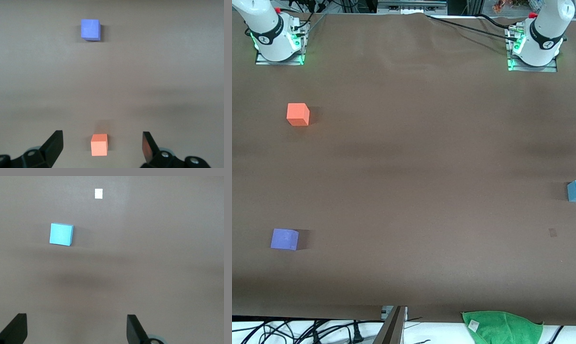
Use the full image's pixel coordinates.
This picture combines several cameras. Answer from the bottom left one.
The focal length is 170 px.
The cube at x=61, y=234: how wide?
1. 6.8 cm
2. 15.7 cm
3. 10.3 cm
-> 1
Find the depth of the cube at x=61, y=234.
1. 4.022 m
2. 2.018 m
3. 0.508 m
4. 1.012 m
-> 3
